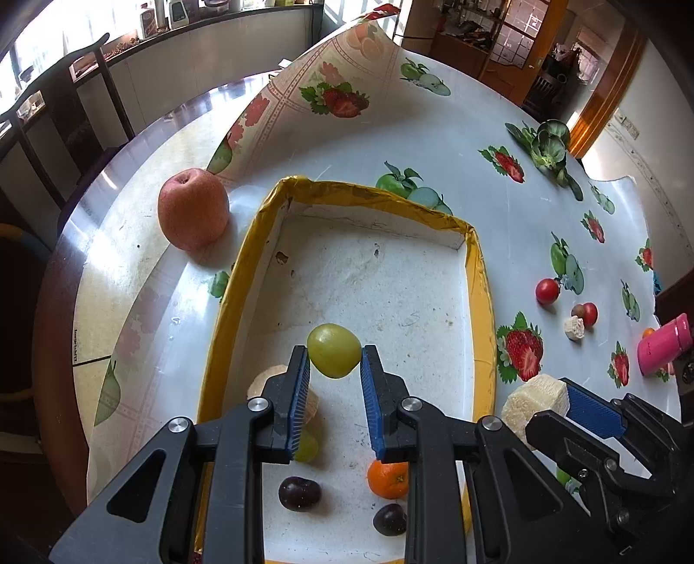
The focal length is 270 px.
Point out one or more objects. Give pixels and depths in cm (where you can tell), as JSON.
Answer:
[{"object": "large red apple", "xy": [193, 208], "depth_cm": 19.0}, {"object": "pink bottle", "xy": [662, 349]}, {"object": "pale chunk", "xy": [259, 385]}, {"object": "green grape", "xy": [334, 349], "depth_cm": 11.3}, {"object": "yellow-rimmed white tray", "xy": [479, 278], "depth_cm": 20.6}]

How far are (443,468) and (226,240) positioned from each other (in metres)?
0.24

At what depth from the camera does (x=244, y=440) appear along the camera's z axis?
2.44 inches

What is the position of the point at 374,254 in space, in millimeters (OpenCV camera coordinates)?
(37, -28, 241)

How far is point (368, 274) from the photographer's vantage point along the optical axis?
0.759 feet

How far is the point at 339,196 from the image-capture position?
0.23 meters

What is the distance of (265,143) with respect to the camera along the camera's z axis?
0.27m

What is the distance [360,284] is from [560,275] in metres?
0.29

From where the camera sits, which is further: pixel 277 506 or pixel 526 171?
pixel 526 171

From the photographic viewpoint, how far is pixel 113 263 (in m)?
0.24

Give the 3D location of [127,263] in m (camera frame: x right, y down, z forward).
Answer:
(-0.244, -0.025, 0.247)

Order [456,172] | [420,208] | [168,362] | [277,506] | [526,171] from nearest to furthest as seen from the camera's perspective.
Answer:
[277,506]
[168,362]
[420,208]
[456,172]
[526,171]

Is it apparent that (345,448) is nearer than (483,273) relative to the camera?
Yes

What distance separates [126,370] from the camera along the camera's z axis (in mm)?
157

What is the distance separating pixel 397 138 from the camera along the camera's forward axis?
0.947ft

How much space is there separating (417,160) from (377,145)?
0.05 metres

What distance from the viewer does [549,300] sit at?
231 mm

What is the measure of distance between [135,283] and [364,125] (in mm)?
330
